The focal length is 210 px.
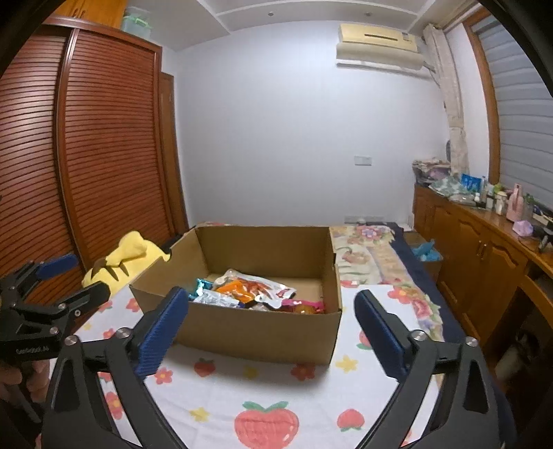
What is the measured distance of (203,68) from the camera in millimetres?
1739

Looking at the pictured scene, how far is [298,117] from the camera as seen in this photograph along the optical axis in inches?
71.39

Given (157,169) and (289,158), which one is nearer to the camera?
(157,169)

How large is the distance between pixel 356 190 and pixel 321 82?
1126 mm

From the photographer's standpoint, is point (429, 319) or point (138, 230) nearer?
point (429, 319)

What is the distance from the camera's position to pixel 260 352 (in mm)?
263

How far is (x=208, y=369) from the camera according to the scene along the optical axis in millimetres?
260

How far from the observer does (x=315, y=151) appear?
1.908 m

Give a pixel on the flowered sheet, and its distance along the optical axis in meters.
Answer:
[277, 408], 0.200 meters

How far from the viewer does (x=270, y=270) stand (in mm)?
475

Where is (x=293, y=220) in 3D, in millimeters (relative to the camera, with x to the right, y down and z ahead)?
(237, -85, 2226)

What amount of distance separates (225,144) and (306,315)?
212.1 centimetres

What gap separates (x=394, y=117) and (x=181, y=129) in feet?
7.338

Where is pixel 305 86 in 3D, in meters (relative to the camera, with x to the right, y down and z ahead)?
(0.326, -1.347, 1.679)

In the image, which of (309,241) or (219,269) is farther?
(219,269)

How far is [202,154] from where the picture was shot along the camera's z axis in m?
2.117

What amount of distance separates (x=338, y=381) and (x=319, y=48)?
2.366 metres

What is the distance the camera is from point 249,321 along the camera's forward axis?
23.2cm
